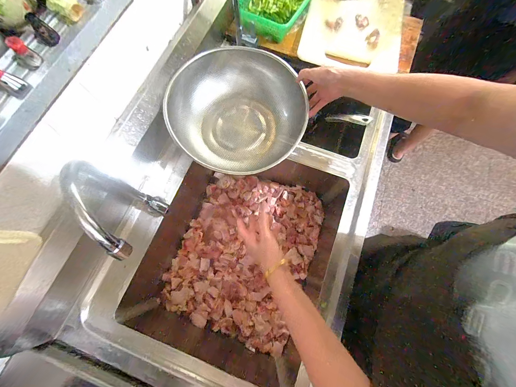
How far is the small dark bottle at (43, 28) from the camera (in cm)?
33.6
